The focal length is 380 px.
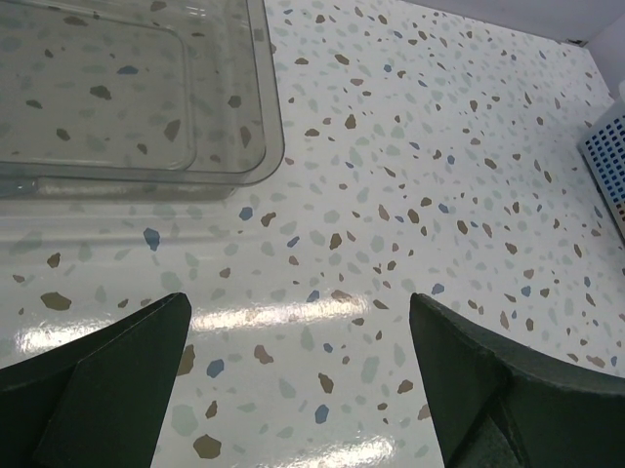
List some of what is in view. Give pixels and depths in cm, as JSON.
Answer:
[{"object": "white basket", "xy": [608, 156], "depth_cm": 58.1}]

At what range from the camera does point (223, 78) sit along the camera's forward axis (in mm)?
422

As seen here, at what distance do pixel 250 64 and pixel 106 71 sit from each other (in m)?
0.148

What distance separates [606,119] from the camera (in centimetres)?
57.7

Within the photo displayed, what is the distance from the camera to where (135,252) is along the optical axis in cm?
32.2

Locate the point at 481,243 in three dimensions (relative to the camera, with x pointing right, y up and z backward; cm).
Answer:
(20.4, -0.8, -47.3)

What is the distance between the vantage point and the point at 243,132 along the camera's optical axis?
0.406 meters

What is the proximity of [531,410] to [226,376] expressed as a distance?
28.5 cm

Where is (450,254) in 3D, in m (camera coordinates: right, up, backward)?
(0.155, -0.021, -0.447)

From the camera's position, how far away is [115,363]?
0.304ft

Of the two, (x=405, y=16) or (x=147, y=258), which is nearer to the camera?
(x=147, y=258)

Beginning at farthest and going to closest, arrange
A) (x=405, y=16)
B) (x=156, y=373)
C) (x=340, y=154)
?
(x=405, y=16) → (x=340, y=154) → (x=156, y=373)

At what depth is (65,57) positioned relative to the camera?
14.33 inches

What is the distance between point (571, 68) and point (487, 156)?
38.2 cm

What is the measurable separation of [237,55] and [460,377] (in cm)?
40.4

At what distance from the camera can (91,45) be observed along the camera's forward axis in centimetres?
37.8

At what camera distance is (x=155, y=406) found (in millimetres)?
116

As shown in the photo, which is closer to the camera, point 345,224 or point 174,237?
point 174,237
